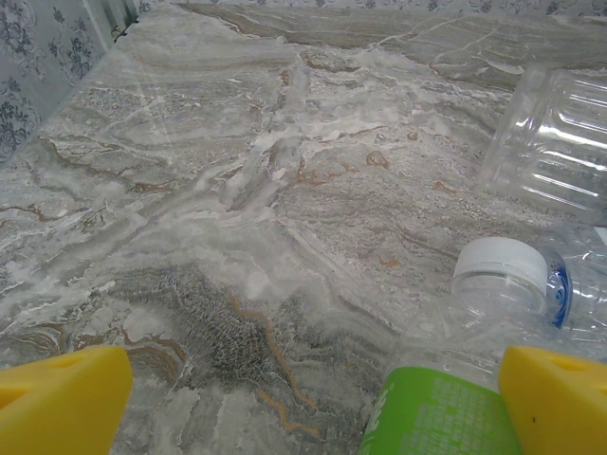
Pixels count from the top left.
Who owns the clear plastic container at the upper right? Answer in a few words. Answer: Can't tell from the photo.
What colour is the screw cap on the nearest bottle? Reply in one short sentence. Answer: The cap is white.
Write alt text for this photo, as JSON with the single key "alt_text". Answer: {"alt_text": "Clear plastic items lie at the right of a marble-patterned surface, with two yellow gripper fingers at the bottom corners."}
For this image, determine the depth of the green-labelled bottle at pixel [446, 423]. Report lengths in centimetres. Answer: Approx. 9.0 centimetres.
